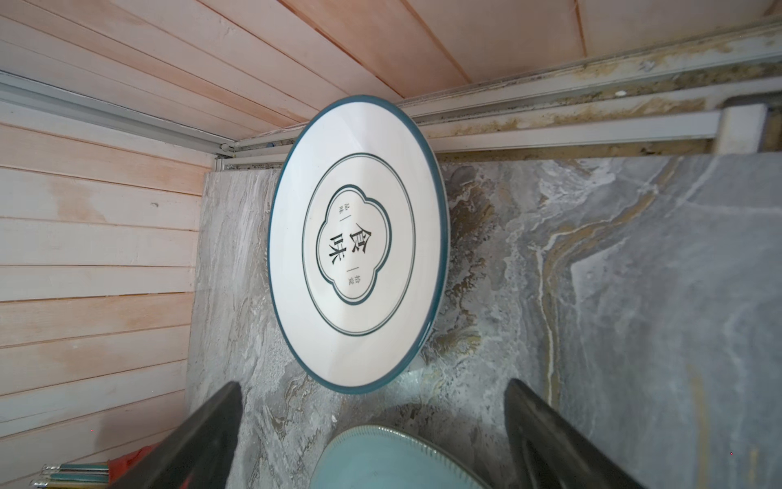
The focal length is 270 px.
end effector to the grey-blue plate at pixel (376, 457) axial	3.3 centimeters
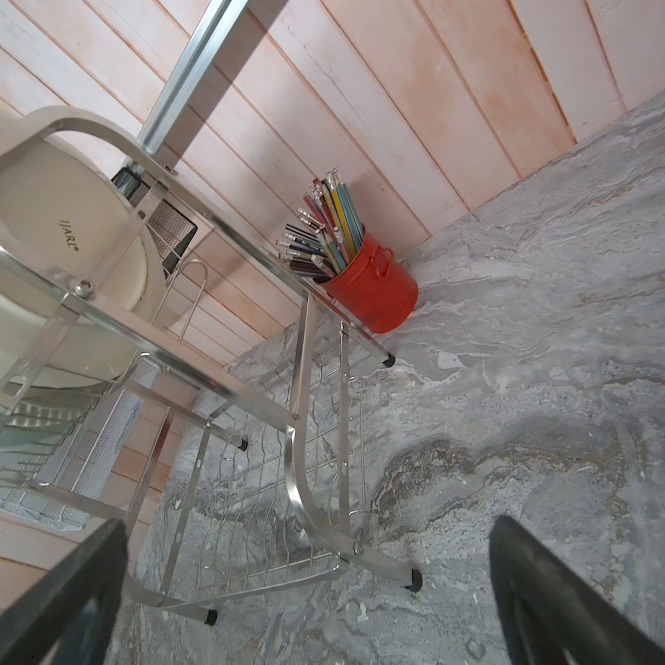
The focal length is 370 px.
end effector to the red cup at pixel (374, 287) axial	37.7 centimeters
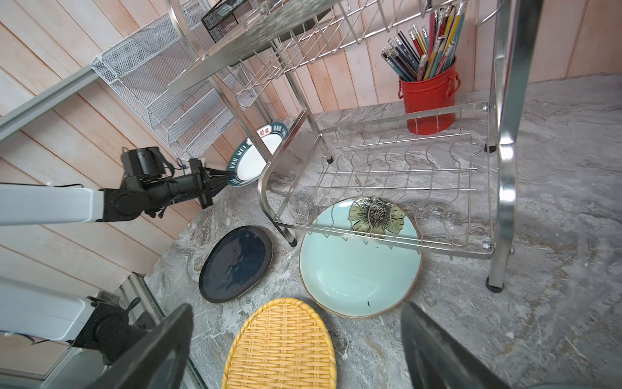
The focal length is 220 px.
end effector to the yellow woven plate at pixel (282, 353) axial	12.2 centimeters
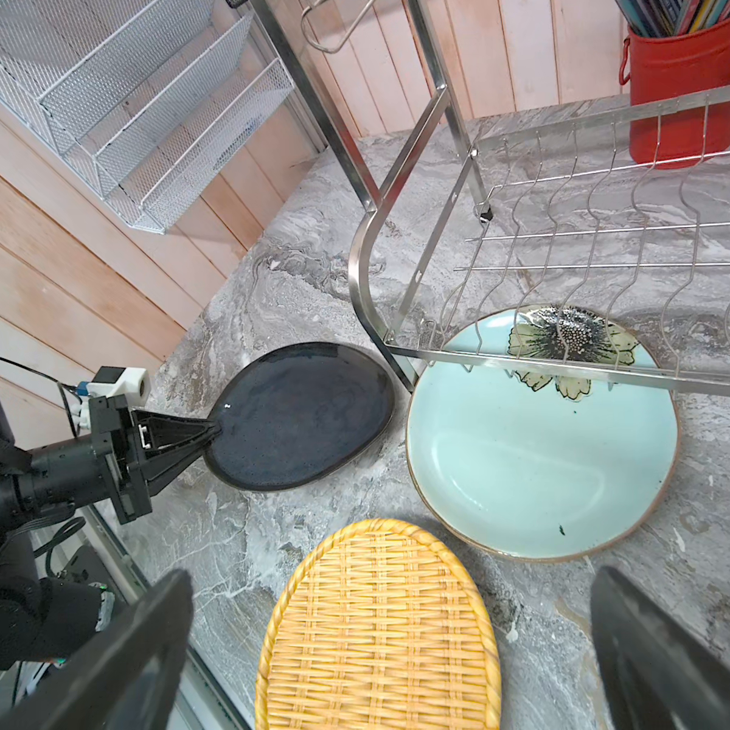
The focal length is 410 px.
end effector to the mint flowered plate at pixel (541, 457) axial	17.8 centimeters
